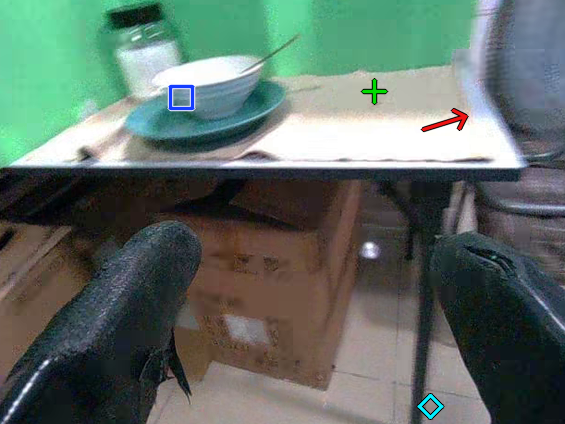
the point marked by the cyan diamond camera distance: 79 cm
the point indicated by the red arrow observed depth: 45 cm
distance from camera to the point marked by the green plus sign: 56 cm
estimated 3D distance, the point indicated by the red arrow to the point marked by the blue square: 35 cm
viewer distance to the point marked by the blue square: 49 cm
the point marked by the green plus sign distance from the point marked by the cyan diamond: 66 cm
